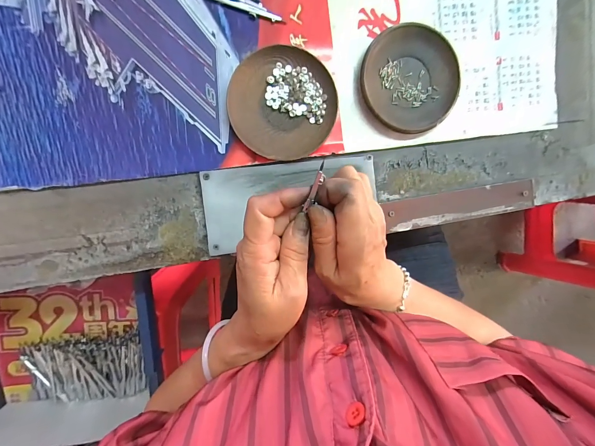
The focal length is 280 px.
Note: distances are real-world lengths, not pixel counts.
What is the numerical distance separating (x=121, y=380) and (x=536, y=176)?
2.278ft

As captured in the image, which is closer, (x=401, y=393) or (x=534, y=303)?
(x=401, y=393)

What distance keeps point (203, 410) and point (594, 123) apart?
0.556 m

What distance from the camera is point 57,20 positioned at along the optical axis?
0.925 feet

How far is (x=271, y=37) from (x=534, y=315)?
4.939ft

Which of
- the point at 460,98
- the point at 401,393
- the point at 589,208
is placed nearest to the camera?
the point at 401,393

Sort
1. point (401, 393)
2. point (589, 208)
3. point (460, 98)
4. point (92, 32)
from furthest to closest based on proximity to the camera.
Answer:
point (589, 208), point (460, 98), point (92, 32), point (401, 393)

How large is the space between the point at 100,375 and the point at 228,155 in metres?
0.442

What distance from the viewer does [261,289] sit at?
0.646 ft

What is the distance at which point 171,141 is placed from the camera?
0.999ft

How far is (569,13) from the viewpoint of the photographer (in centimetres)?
34.1

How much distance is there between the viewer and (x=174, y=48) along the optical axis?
297 mm

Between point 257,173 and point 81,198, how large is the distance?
19.2cm

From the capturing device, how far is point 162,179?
1.008ft

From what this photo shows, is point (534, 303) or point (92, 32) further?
point (534, 303)

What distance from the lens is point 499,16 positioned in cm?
33.7

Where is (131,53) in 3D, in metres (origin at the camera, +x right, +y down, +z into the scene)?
(-0.173, -0.176, 0.292)

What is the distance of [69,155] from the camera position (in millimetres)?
295

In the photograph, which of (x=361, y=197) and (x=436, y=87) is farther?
(x=436, y=87)

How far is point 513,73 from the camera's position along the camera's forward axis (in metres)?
0.345

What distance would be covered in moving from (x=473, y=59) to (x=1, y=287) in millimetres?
594

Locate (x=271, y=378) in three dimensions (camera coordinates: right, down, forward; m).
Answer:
(-0.019, 0.113, 0.205)

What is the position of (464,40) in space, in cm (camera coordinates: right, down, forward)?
(19.8, -21.6, 33.3)
